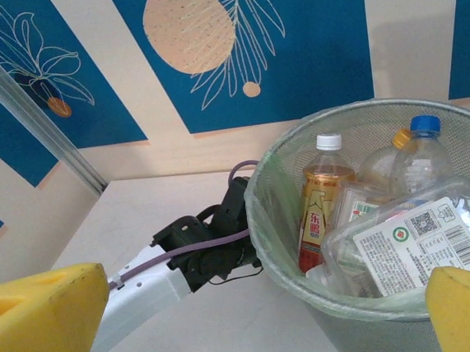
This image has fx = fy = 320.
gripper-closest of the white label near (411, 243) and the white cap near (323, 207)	white label
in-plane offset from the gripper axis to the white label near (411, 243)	right: 123 mm and down: 107 mm
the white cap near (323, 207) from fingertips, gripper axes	right: 70 mm, down: 148 mm and forward: 257 mm
